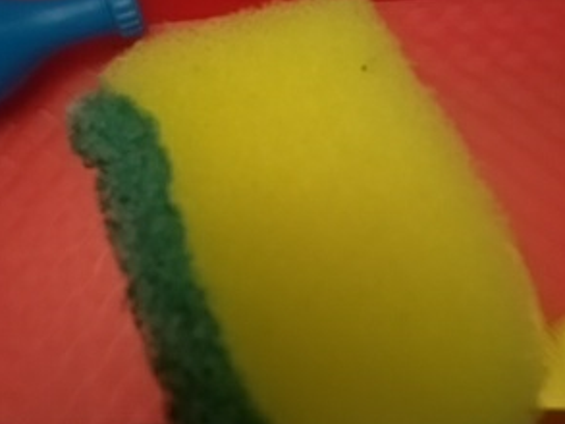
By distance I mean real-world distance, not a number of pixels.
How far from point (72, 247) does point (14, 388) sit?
0.128 ft

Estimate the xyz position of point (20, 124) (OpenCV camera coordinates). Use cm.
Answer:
(-6.9, -2.3, 16.9)

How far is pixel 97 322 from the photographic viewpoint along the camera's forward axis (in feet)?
0.536

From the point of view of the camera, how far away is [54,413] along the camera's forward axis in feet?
0.526

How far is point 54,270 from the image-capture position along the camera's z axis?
0.165 m

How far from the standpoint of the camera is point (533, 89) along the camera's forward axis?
0.571 ft

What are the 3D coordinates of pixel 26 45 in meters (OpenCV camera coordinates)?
(-0.061, -0.040, 0.152)

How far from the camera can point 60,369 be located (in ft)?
0.530

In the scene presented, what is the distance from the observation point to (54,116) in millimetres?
170

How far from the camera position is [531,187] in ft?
0.559

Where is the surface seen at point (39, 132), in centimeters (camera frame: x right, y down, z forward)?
(-6.4, -2.1, 16.9)

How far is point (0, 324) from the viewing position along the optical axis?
16.3 cm

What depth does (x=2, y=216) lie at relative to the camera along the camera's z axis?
0.166 meters
